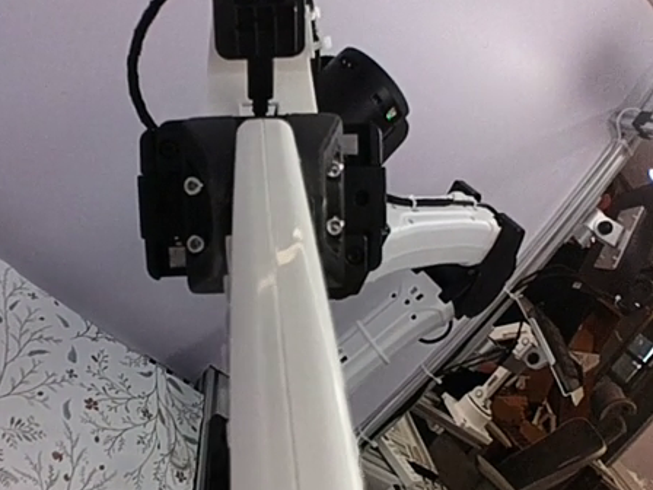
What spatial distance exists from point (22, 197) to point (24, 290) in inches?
5.50

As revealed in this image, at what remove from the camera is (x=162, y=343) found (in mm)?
707

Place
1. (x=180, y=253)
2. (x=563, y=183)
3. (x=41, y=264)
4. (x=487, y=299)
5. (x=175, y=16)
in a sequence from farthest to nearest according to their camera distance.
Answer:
1. (x=563, y=183)
2. (x=41, y=264)
3. (x=175, y=16)
4. (x=487, y=299)
5. (x=180, y=253)

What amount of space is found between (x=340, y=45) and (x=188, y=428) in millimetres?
531

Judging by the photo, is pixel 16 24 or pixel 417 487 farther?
pixel 417 487

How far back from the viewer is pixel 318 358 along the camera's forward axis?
0.237 ft

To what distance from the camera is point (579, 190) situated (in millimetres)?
732

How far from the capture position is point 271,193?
10.7cm

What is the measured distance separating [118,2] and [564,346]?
33.33 inches

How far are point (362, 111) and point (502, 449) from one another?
6.958ft

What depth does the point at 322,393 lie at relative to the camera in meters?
0.068

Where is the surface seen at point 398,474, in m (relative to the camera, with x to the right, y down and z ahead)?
(0.139, 0.425, 0.854)

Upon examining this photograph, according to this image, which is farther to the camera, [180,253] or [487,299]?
[487,299]

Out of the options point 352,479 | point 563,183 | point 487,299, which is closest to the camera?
point 352,479

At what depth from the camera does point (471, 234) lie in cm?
43.7

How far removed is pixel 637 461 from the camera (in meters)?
2.807

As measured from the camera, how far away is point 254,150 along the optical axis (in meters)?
0.124

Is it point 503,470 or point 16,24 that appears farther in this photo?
point 503,470

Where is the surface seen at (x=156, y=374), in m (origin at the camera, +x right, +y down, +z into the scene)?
(-0.230, 0.175, 0.634)

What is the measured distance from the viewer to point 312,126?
0.172 metres

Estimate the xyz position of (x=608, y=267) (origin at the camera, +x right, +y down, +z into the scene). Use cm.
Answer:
(45.3, 3.3, 71.3)

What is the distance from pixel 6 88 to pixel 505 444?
227.0 centimetres
